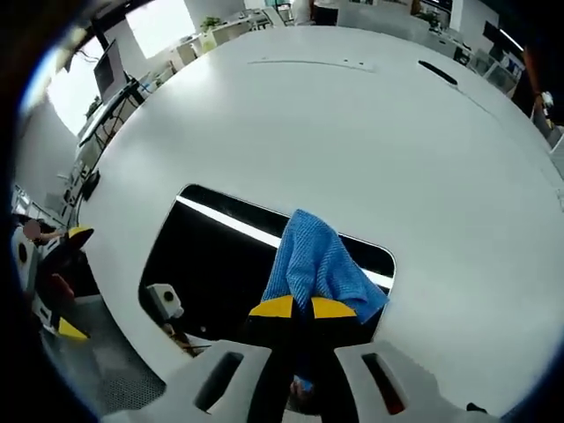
For the white table at pixel <353, 114> and the blue cleaning cloth at pixel <317, 263>, how much farther from the camera is the first? A rough figure will do. Roughly 0.10 meters
For the point at <279, 137> and the point at <345, 270>, how much farther from the camera is the first? A rough figure will do. Roughly 0.10 meters
For the point at <368, 68> and the point at <356, 223>, how much farther from the camera is the first? A rough figure will do. Roughly 0.13 meters
At what distance from the camera does the point at <287, 292> appear? A rough figure will do. Roughly 0.11 meters
How far back from the lens is the point at <447, 267>? A rough figure will do. Roughly 0.12 meters
Estimate the distance between the camera and the point at <317, 303>. A rough figure will do. Roughly 0.09 meters
In three-dimensional space, how far apart are the white table at pixel <353, 114> and the blue cleaning cloth at pixel <317, 263>? A rough figure will do. Roughly 0.20 meters
How far from the point at <317, 303> is the point at <368, 68>? A rough figure will do. Roughly 0.44 meters
